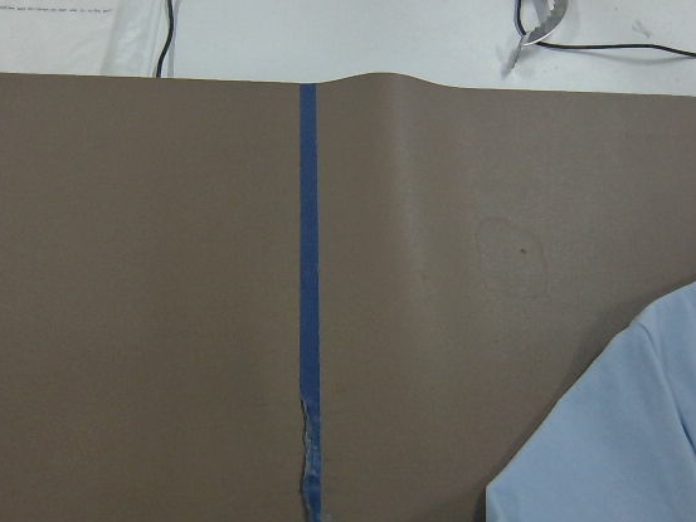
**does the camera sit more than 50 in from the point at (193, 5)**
Nope.

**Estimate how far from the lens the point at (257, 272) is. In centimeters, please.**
31.2 cm.

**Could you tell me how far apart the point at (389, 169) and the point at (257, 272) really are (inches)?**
4.0 in.

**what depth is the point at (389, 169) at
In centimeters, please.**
34.9 cm.

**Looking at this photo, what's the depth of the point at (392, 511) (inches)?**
10.5 in.

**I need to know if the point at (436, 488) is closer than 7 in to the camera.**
Nope.

